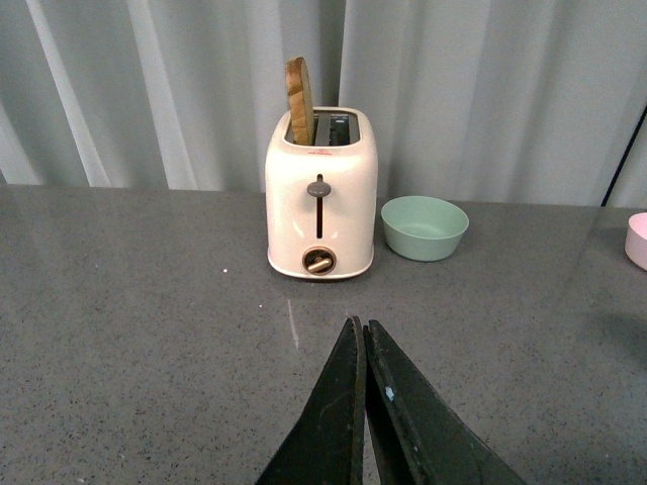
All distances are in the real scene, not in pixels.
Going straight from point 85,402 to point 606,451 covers 0.442 metres.
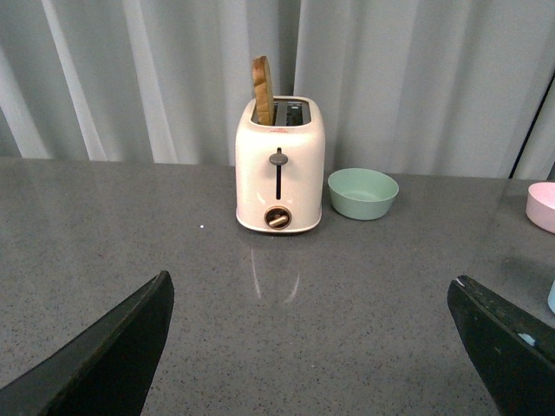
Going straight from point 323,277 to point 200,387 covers 0.206 metres.
